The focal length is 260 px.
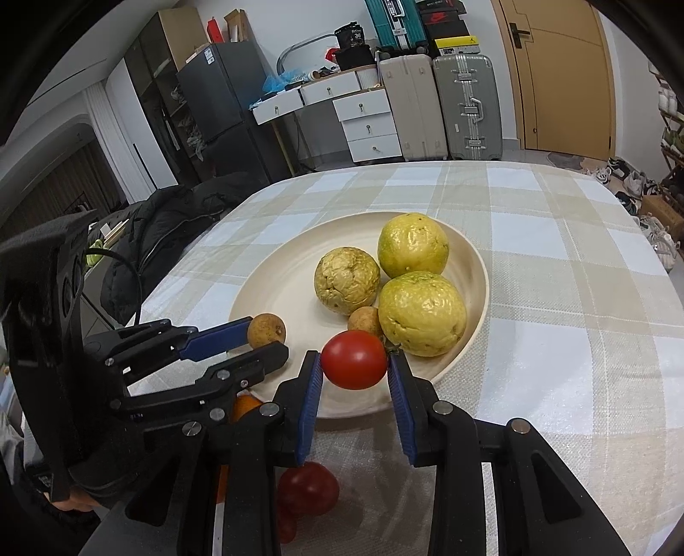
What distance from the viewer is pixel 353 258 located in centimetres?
17.0

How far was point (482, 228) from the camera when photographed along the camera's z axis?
0.762 feet

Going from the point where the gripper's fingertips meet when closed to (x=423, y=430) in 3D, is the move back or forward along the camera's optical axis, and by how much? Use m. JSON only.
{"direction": "back", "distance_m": 0.058}

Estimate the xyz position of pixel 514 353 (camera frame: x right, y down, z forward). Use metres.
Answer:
(0.099, 0.035, 0.138)

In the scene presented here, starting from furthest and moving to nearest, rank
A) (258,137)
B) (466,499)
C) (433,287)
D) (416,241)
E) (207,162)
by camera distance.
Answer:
(207,162)
(258,137)
(416,241)
(433,287)
(466,499)

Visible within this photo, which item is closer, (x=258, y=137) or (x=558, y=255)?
(x=558, y=255)

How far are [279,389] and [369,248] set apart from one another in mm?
178

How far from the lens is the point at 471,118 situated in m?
1.164

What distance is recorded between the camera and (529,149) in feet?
5.049

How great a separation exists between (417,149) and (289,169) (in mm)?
1249

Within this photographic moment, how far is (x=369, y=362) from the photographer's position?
0.109 metres

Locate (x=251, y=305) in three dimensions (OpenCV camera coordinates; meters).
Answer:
(-0.090, 0.007, 0.217)

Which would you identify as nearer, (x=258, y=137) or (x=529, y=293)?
(x=529, y=293)

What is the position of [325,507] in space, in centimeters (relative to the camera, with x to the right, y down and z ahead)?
(-1.3, 9.6, 9.0)

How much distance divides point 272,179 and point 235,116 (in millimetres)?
687

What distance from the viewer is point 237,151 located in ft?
6.301

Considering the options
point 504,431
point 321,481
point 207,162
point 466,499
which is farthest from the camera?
point 207,162

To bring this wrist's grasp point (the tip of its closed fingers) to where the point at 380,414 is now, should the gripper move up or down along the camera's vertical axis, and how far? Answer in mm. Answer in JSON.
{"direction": "down", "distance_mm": 30}

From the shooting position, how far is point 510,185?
282 millimetres

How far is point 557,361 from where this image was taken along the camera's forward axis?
0.122m

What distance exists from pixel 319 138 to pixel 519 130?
176.6 cm

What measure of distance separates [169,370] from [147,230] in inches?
25.21

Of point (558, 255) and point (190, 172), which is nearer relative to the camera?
point (558, 255)

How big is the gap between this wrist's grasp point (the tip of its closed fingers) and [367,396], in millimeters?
26

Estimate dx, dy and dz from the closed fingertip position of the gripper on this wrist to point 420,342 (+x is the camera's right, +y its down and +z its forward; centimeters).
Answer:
(3.3, -1.3, 0.0)

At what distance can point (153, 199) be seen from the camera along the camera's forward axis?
0.610 metres

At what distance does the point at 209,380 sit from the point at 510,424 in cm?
12.8
